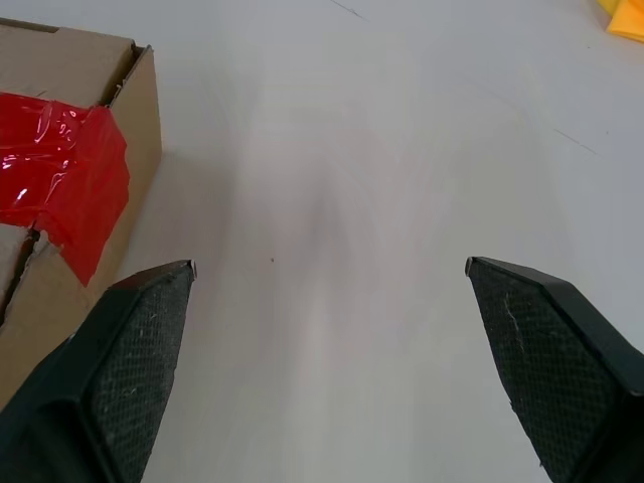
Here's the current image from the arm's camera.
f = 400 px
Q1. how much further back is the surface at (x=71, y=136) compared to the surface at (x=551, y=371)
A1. roughly 5.1 centimetres

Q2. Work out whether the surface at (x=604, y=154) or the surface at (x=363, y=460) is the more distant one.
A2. the surface at (x=604, y=154)

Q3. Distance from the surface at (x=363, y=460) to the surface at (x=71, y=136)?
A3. roughly 14.0 centimetres

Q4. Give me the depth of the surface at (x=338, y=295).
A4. roughly 16.7 centimetres

